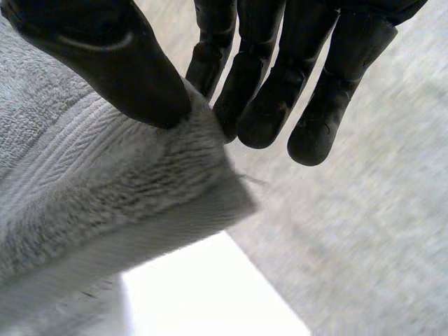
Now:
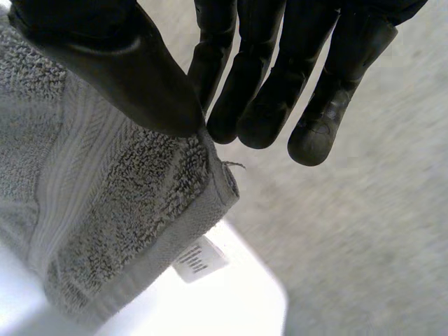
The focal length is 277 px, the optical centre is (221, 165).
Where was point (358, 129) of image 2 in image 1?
[417, 184]
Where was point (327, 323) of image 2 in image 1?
out of view
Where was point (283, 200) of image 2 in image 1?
[333, 263]
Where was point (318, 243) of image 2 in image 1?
[380, 316]
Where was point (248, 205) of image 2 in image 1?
[294, 268]
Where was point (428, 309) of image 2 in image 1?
out of view
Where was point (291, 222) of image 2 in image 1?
[345, 290]
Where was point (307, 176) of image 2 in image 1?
[360, 236]
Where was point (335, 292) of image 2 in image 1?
out of view
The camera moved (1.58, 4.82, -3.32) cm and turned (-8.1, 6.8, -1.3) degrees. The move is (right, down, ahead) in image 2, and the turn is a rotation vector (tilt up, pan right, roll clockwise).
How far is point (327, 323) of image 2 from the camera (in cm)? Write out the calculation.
Same point in image 1: out of view, so can't triangulate
Estimated depth ≈ 74.9 cm
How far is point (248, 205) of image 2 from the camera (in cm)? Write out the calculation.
Same point in image 1: (294, 268)
Lens distortion: small
Without the rotation = (294, 268) rotated by (8.1, -6.8, 1.3) degrees = (256, 225)
Parallax in y = 225 − 205 = 20 px
Pixels from centre = 225 − 165 = 60 px
Depth = (focal length × move down − pixels from centre × move ahead) / parallax = (277 × 4.82 − 60 × (-3.32)) / 20 = (1335.14 − (-199.2)) / 20 = 1534.34 / 20 = 76.7 cm
